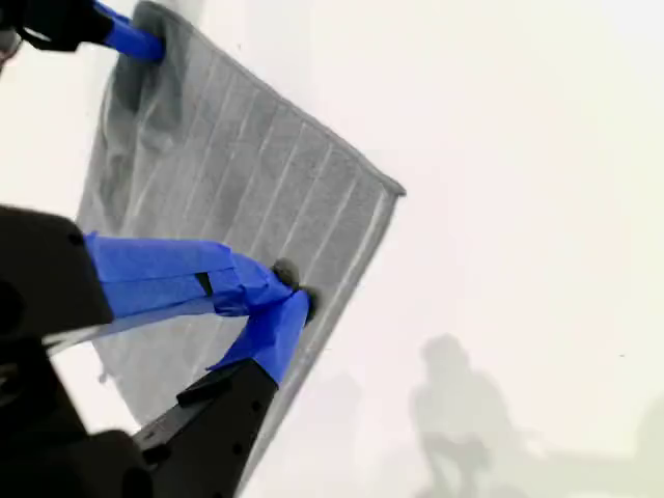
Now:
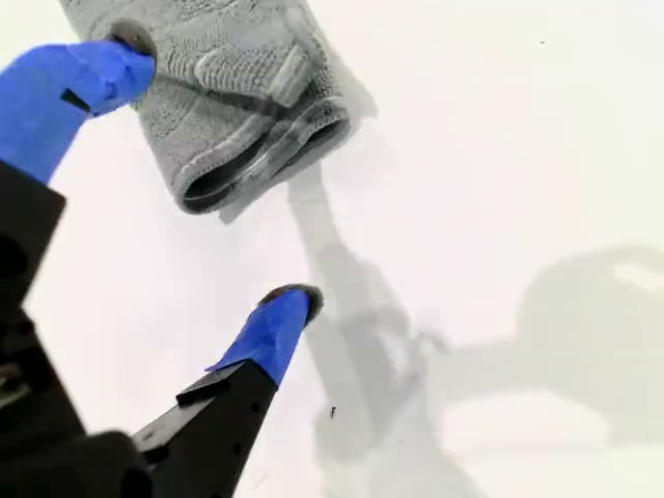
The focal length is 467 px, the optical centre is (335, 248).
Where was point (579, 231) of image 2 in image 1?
out of view
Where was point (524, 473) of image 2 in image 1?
out of view
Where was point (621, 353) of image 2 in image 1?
out of view
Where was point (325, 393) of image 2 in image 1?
out of view
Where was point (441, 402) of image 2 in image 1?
out of view
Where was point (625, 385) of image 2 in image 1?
out of view
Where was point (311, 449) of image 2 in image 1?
out of view
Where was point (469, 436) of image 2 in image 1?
out of view
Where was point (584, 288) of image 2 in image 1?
out of view
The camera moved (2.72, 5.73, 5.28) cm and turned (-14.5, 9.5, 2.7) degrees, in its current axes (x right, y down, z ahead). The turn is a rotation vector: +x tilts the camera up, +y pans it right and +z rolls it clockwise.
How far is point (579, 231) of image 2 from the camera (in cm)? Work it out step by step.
Same point in image 1: out of view, so can't triangulate
Depth ≈ 15.0 cm
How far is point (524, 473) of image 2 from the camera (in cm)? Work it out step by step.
Same point in image 1: out of view, so can't triangulate
Depth ≈ 15.9 cm
